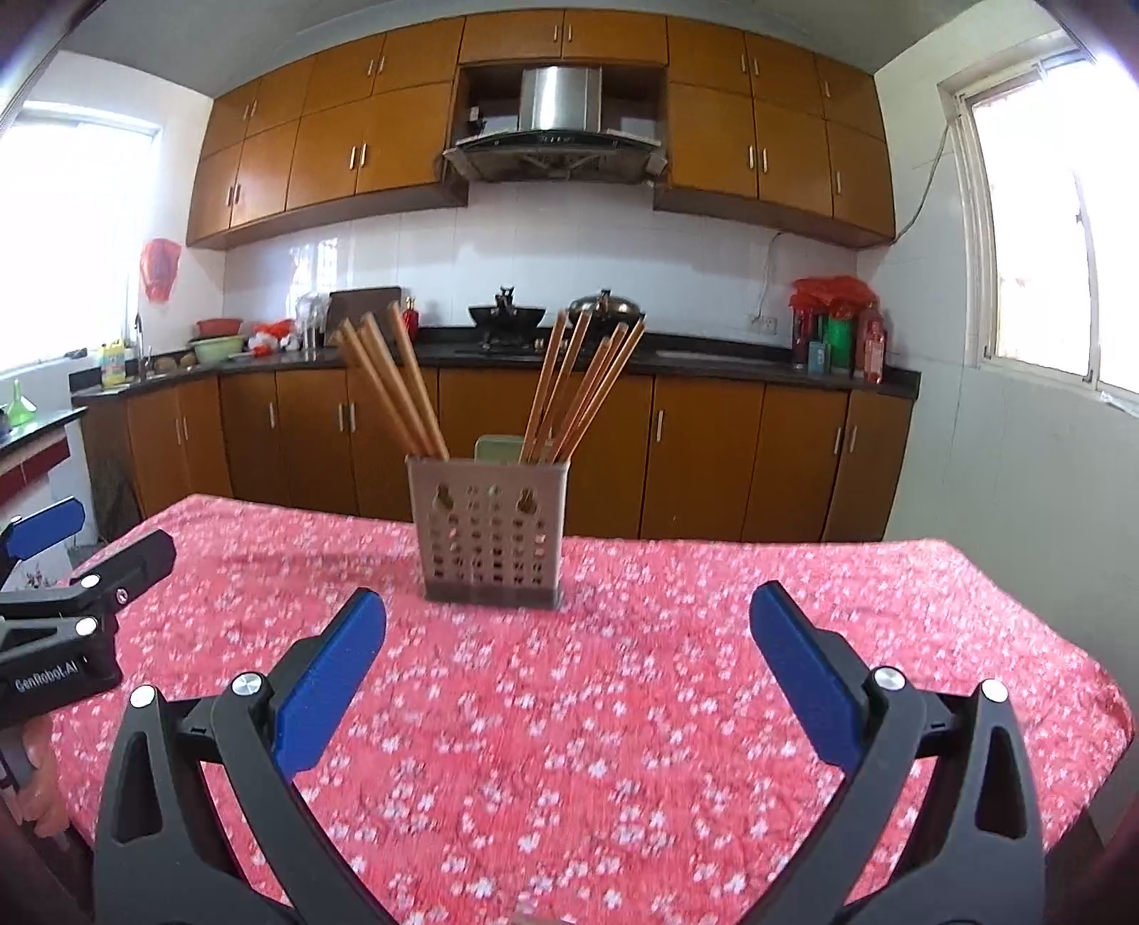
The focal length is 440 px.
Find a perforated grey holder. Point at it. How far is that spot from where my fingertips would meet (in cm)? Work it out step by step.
Where the fingertips would meet: at (572, 583), depth ~ 12.9 cm
Perforated grey holder: at (488, 521), depth ~ 36.5 cm
Ahead = object depth - fingertip depth = 36.5 - 12.9 = 23.6 cm
Right of the fingertips ~ -6.8 cm
Down from the fingertips ~ 1.4 cm
Straight-line distance = sqrt(ahead**2 + right**2 + down**2) = sqrt(23.6**2 + (-6.8)**2 + 1.4**2) = 24.6 cm
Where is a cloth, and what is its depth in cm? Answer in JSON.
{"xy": [614, 759], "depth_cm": 23.3}
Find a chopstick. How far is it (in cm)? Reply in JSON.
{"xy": [527, 451], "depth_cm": 34.5}
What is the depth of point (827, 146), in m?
1.338
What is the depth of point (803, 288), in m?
1.795
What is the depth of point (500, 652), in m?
0.330
